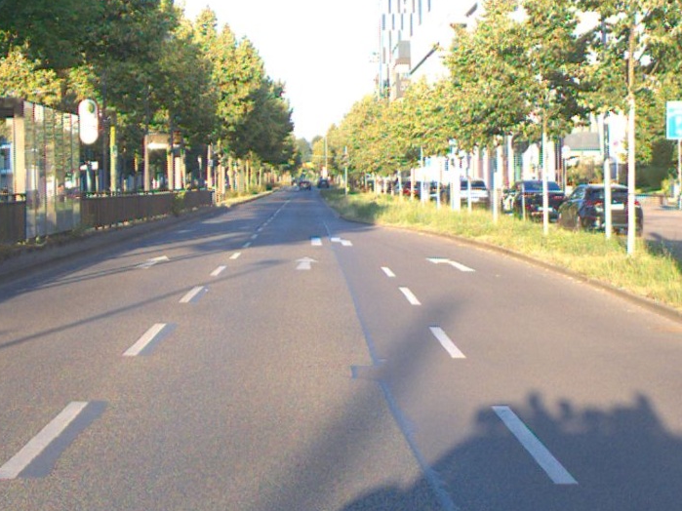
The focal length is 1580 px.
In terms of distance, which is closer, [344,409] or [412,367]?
[344,409]

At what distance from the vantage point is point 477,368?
13.1 metres

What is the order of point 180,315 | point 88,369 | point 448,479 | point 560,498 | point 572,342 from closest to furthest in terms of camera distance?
point 560,498
point 448,479
point 88,369
point 572,342
point 180,315

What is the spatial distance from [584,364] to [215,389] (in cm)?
343

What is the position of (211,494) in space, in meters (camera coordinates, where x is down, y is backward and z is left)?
(1.14, -7.93, 0.65)

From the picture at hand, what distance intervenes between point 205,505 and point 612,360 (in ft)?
22.0

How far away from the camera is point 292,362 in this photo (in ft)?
44.4

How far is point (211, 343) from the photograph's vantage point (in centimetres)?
1497

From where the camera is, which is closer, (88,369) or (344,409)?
(344,409)

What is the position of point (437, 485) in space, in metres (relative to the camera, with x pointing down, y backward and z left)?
(1.12, -8.16, -0.50)

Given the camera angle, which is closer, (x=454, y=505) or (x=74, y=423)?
(x=454, y=505)

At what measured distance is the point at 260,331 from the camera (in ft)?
52.8

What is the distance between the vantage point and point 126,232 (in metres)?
40.5

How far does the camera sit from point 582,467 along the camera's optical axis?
8.68 metres

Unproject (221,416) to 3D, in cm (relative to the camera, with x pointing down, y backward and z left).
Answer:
(100, -1034, 78)

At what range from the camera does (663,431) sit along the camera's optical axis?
9.83 metres

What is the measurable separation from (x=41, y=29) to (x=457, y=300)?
1050 centimetres

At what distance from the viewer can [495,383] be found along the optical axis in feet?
40.0

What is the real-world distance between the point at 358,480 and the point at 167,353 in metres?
5.98

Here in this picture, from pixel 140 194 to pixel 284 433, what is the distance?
40.5m

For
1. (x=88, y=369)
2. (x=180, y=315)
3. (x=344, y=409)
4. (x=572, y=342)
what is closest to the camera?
(x=344, y=409)

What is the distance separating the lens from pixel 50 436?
31.0ft

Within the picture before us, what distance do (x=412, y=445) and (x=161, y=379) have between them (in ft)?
11.0
